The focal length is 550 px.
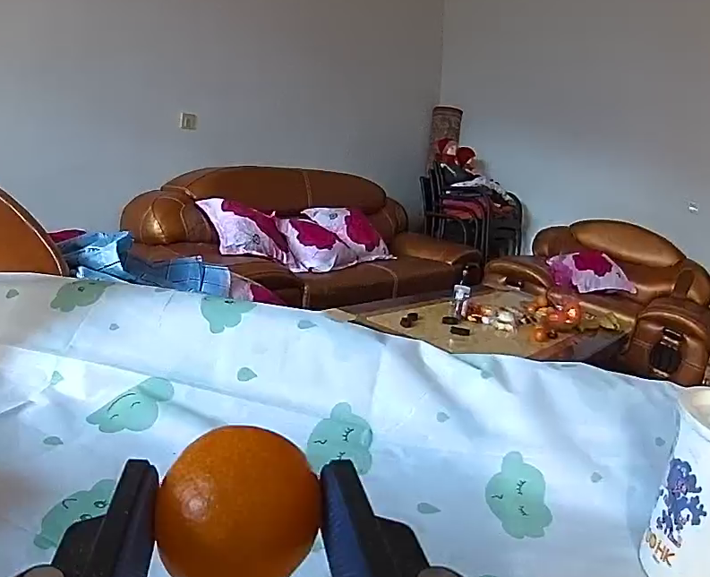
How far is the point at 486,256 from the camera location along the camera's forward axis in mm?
3990

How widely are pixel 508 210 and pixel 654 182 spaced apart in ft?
3.937

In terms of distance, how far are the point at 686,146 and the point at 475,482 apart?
413.1 cm

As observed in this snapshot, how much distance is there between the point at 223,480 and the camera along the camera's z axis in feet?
0.336

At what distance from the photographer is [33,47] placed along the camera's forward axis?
2.114 metres

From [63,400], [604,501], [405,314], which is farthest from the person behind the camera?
[405,314]

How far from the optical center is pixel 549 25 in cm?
398.5

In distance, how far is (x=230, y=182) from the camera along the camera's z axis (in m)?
2.882

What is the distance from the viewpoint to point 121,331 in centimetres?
40.2

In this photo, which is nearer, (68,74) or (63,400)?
(63,400)

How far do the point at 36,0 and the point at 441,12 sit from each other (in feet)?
11.658

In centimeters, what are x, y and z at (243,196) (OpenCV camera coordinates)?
(-58.5, -49.8, 289.1)

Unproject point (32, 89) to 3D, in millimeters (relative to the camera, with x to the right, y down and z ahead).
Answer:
(-1467, -992, 2160)

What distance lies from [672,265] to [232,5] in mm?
3214

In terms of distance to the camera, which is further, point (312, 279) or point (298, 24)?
point (298, 24)

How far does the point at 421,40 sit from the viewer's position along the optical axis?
437.7cm

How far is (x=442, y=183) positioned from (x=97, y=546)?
433.4cm

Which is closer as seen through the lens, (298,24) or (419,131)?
(298,24)

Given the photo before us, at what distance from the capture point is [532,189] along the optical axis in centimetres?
425.5

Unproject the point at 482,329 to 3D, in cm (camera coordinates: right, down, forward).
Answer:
(44.2, 13.3, 186.2)

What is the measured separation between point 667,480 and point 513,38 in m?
4.674

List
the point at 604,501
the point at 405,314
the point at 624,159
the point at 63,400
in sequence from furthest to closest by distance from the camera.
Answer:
the point at 624,159, the point at 405,314, the point at 63,400, the point at 604,501

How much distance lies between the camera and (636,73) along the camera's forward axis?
361.4 cm
